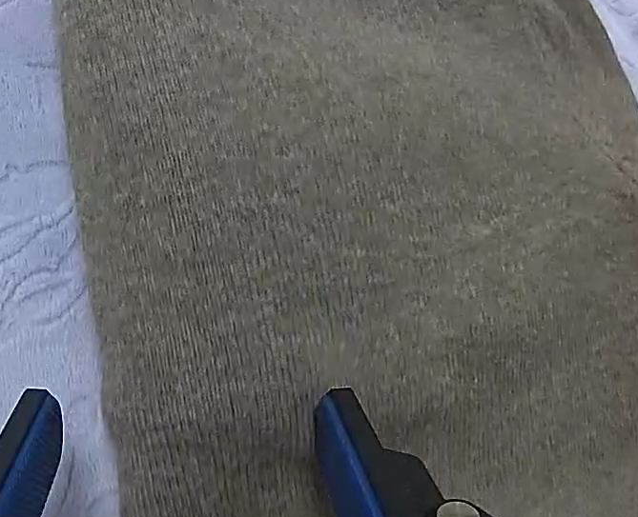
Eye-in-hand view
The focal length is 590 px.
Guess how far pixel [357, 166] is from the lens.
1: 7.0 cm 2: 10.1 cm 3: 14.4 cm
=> 3
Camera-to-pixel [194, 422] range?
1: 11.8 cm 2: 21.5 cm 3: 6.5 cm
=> 1
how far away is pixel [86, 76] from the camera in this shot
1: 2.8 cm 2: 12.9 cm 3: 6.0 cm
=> 2
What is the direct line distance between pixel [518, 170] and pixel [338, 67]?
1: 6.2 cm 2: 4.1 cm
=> 1
